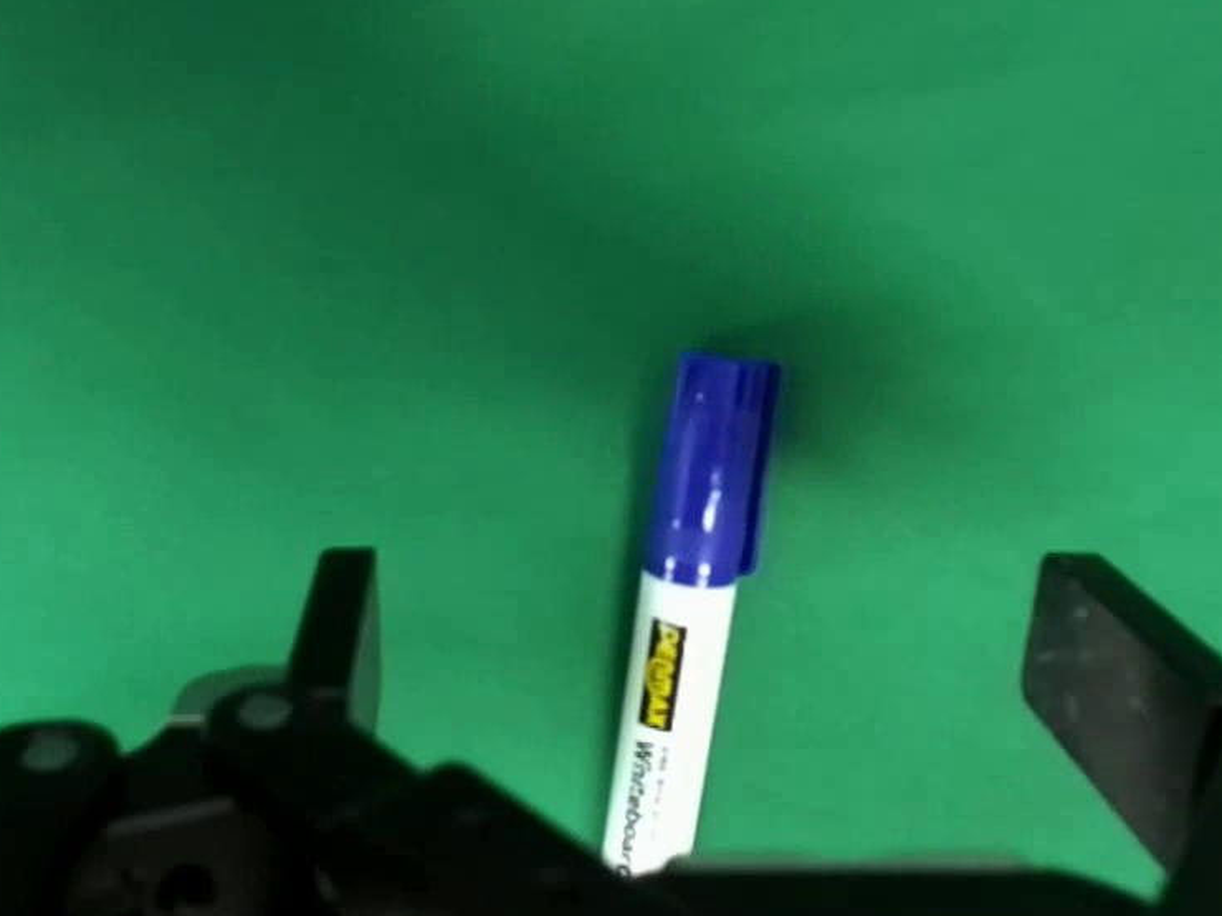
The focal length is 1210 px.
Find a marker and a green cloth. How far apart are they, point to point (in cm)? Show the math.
Marker: at (716, 442), depth ~ 19.6 cm
Green cloth: at (85, 227), depth ~ 19.4 cm
Difference in the image plane ~ 10.7 cm
Depth difference = 19.6 - 19.4 = 0.2 cm
Total distance = sqrt(difference in the image plane**2 + depth difference**2) = sqrt(10.7**2 + 0.2**2) = 10.7 cm
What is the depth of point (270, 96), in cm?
19.1
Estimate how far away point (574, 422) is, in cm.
20.7
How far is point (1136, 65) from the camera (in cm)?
19.8
